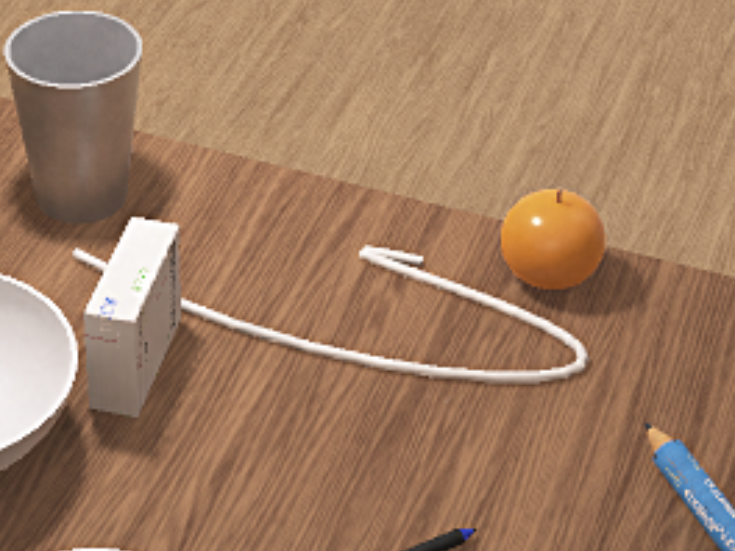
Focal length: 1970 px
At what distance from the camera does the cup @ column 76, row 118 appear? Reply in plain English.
The cup @ column 76, row 118 sits about 117.7 centimetres away.
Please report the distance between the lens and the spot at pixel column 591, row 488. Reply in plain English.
Somewhere near 109.0 centimetres.
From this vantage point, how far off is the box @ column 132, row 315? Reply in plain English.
Somewhere near 106.7 centimetres.
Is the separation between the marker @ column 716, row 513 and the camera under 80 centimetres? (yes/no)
No
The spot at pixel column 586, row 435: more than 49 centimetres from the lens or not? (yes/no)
Yes
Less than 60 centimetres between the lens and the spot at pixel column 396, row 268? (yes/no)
No
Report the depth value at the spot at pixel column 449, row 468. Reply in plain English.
I'd estimate 109.5 centimetres.
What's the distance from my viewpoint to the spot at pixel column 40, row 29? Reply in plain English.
The camera is 121.7 centimetres from the spot at pixel column 40, row 29.
